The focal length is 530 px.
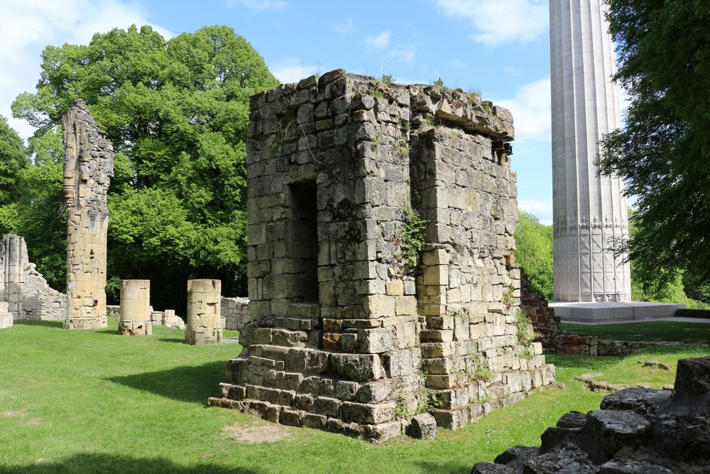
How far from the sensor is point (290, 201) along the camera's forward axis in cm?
852

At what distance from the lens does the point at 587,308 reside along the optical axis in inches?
1005

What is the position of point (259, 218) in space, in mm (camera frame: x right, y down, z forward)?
(-1603, -310, 8859)

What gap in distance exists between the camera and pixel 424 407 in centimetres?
743

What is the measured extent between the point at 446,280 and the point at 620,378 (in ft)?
15.9

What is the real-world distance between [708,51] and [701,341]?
10.9 metres

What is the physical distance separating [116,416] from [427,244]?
5.33 meters

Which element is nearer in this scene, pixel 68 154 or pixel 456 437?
pixel 456 437

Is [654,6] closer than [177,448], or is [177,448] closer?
[177,448]

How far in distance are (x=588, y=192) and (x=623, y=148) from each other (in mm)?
13686

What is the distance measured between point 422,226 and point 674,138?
11.4 m

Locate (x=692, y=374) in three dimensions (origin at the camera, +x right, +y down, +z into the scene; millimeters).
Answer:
(2197, 896, 3434)

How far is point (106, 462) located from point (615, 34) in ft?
51.9

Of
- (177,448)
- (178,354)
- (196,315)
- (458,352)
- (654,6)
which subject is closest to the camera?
(177,448)

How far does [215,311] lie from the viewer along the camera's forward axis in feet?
56.0

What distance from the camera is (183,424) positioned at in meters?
7.46

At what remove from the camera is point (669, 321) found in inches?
941

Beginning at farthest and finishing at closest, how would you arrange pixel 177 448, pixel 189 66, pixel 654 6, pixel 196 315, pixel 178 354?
pixel 189 66 > pixel 196 315 > pixel 178 354 > pixel 654 6 > pixel 177 448

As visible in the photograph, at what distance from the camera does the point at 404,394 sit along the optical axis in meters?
7.24

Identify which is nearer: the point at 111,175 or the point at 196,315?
the point at 196,315

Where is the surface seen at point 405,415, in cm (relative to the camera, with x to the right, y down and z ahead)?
(69, 241, 712)

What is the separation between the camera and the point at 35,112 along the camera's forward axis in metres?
27.0

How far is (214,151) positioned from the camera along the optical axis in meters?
24.3
